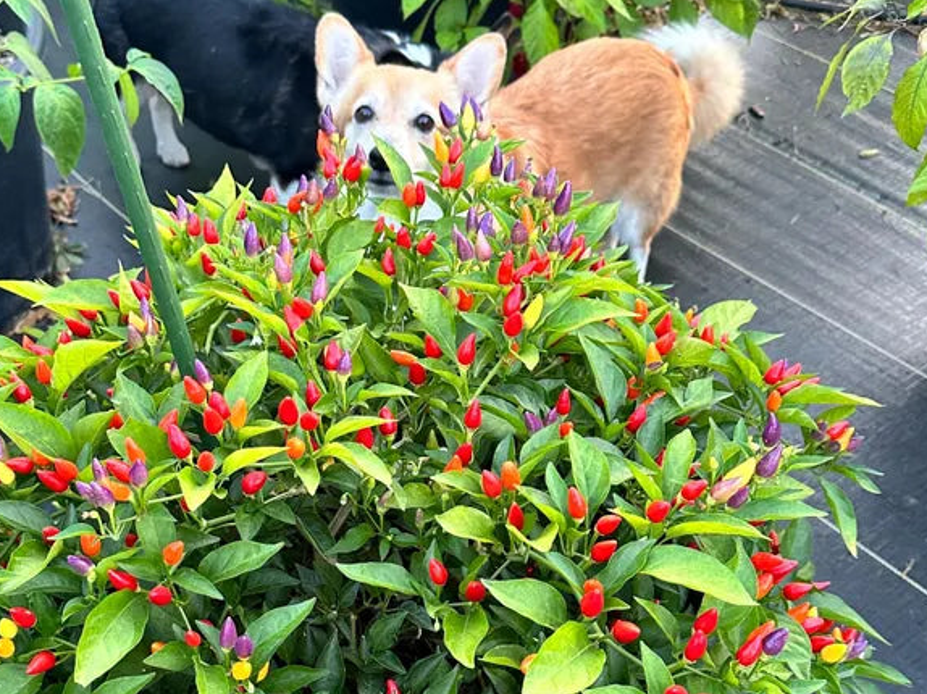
[request] Looking at this photo, what's the depth of the black and white dog in centimeters?
[reply] roughly 205 cm
